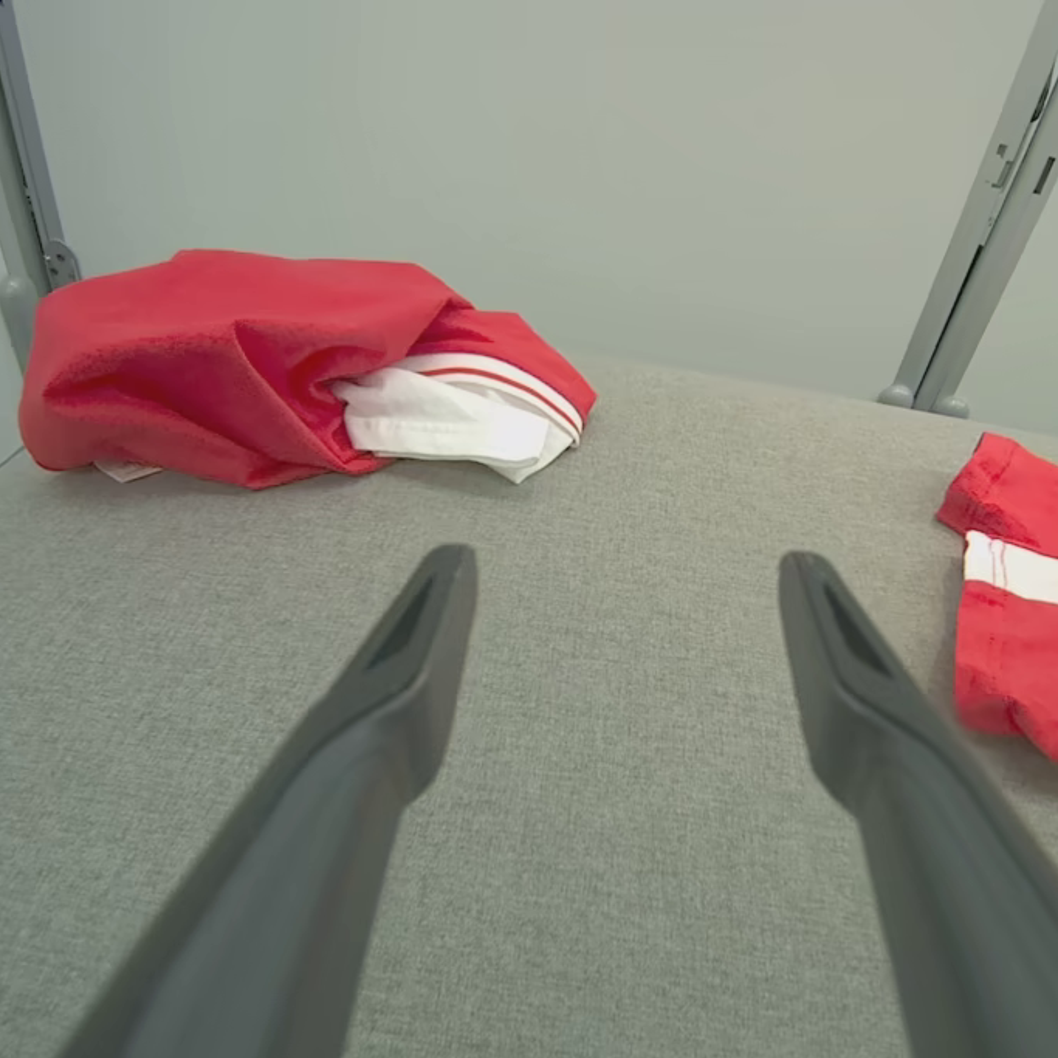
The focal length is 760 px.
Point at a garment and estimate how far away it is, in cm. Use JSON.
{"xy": [195, 353], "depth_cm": 28.6}
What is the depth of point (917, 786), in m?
0.07
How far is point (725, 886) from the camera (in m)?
0.23
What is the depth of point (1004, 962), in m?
0.06
